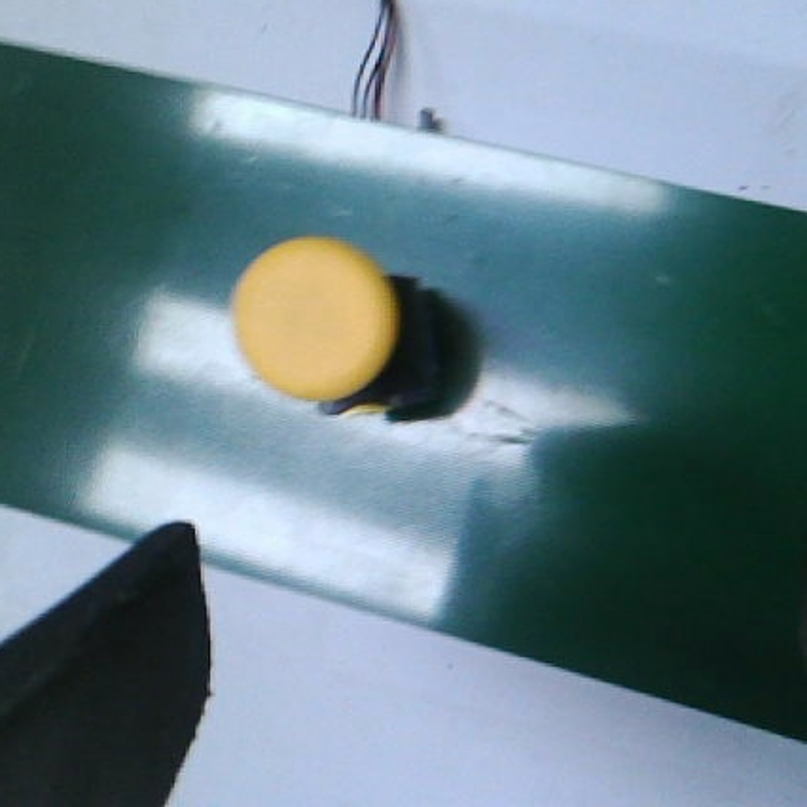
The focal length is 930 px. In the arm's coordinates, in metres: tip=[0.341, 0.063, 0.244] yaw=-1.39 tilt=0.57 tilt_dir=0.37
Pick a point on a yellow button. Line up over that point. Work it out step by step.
Yellow button: at (317, 305)
Spot straight below the gripper: (584, 546)
Offset right in the image ≈ -0.049 m
Offset up in the image ≈ 0.052 m
Image right, in the arm's axes = (cos(yaw), sin(yaw)) = (cos(-1.39), sin(-1.39)) = (0.180, -0.984)
Image up, in the arm's axes = (-sin(yaw), cos(yaw)) = (0.984, 0.180)
Move = offset right × image right + offset up × image up = -0.049 × (0.180, -0.984) + 0.052 × (0.984, 0.180) = (0.042, 0.058) m
Goal = tip + move = (0.341, 0.063) + (0.042, 0.058) = (0.383, 0.121) m
Distance to move = √(0.042² + 0.058²) = 0.072 m
Lined up before moving (within 0.02 m)? 0.072 ≥ 0.02, so no
